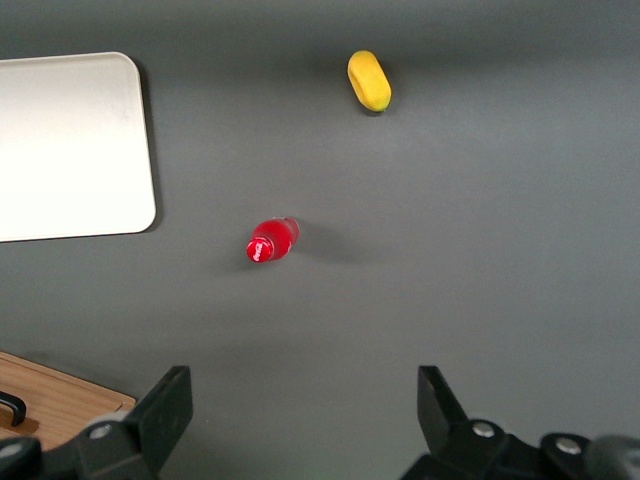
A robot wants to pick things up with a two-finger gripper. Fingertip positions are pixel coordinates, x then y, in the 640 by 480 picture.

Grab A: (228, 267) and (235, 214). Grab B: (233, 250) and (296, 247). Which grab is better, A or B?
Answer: B

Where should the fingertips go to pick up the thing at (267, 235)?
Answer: [[270, 274], [271, 220]]

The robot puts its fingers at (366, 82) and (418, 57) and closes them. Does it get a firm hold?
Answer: No

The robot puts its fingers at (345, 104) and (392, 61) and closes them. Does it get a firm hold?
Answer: Yes

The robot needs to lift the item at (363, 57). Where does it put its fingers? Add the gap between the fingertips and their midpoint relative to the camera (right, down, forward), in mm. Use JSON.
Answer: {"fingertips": [[349, 92], [387, 73]], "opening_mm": 59, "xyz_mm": [62, -222, 540]}

